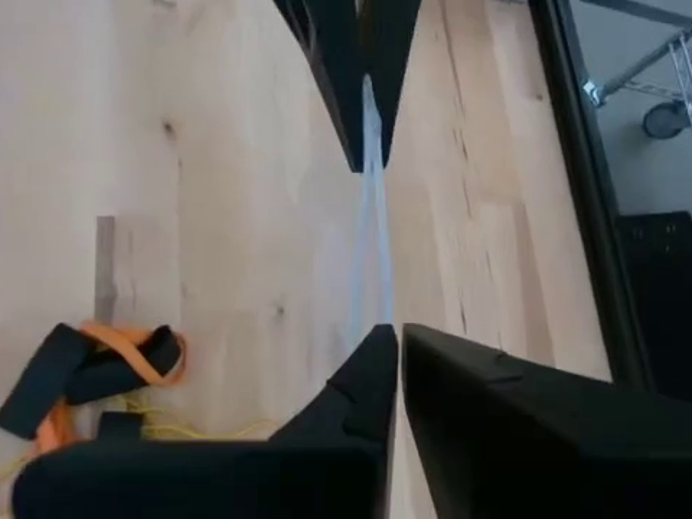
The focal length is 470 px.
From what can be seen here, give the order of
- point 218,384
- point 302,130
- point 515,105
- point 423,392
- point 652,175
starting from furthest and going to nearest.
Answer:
1. point 652,175
2. point 515,105
3. point 302,130
4. point 218,384
5. point 423,392

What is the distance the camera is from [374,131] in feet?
0.412

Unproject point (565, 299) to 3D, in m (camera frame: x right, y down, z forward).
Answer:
(0.173, 0.031, 0.363)

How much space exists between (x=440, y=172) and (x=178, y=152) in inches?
7.37

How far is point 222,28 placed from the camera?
324mm

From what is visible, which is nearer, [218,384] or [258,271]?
[218,384]

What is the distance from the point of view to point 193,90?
30.5 centimetres

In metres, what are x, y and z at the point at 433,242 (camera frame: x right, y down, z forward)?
(0.063, -0.012, 0.335)

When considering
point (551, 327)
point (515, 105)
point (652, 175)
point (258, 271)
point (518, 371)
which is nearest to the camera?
point (518, 371)

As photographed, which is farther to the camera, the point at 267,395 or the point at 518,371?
the point at 267,395

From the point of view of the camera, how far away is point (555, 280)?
0.364 meters

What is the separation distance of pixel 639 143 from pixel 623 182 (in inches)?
7.47

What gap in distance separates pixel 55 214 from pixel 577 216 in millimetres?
379

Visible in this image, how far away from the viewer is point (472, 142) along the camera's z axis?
37.3 cm

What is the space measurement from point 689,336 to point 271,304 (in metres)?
0.601

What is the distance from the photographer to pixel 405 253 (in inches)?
12.82

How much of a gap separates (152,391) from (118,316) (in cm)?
4.5

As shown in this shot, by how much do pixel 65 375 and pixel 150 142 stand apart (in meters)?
0.144

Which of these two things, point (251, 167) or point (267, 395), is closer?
point (267, 395)

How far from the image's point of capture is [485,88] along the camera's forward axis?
39.3 cm

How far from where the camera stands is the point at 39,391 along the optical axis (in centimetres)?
21.8

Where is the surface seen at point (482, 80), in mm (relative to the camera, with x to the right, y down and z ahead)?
(116, -153, 394)

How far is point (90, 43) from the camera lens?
0.953 feet
